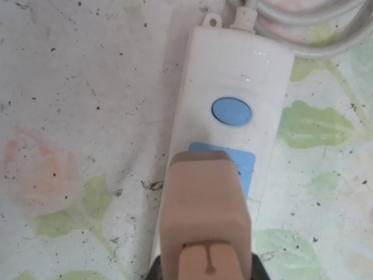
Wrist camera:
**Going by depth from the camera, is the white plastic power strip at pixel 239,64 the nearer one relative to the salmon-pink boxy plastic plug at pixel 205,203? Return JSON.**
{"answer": false}

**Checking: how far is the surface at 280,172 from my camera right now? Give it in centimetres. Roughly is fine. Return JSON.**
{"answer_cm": 16}

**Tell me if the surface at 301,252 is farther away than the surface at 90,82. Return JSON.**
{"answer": true}

